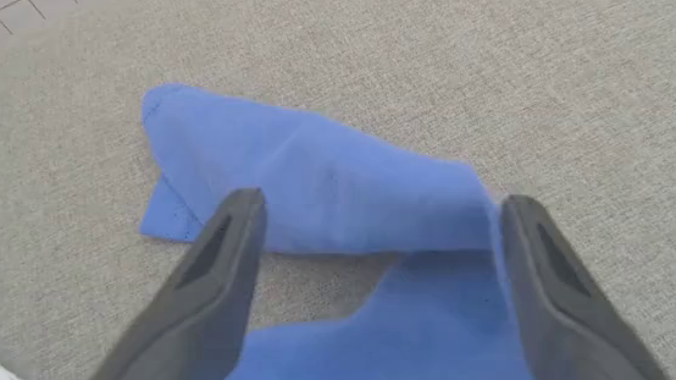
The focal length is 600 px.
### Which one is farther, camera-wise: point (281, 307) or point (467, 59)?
point (467, 59)

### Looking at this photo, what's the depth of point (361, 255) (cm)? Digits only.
21.6

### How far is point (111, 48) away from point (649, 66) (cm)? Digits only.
26.2

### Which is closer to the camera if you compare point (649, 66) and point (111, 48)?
point (649, 66)

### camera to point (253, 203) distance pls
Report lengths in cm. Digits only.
10.2

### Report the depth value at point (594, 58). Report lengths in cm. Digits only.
25.1

